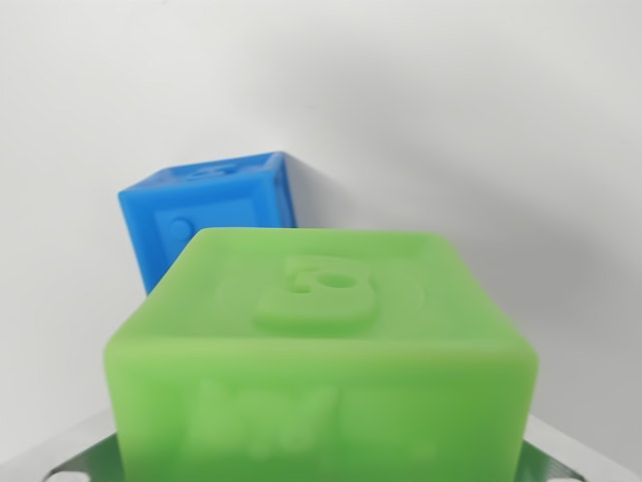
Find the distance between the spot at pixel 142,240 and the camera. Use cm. Close to 18.1cm.
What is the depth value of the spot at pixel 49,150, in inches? I'd say 8.7in.
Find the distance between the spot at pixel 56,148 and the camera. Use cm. I'd estimate 22.1cm.
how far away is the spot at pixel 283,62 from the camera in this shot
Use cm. I'd estimate 21.1cm.
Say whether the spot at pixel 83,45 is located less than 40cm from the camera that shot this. Yes
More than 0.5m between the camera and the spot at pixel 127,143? No
